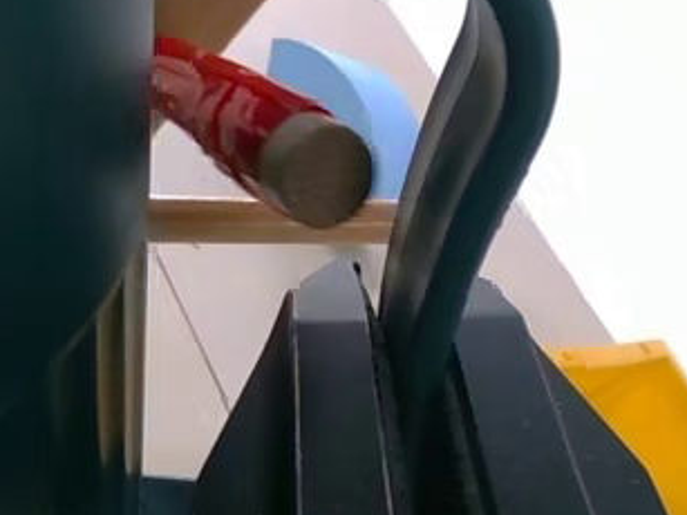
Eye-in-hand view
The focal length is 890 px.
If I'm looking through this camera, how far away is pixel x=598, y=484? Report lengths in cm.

Roughly 6.4 cm

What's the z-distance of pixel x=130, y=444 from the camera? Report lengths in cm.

Roughly 8.9 cm

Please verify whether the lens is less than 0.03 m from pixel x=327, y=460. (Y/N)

N

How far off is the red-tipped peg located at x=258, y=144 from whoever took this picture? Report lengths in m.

Roughly 0.073 m

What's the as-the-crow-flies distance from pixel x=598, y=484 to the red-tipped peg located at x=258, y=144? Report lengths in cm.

Roughly 3.7 cm

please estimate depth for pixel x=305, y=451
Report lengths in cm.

Roughly 6.3 cm

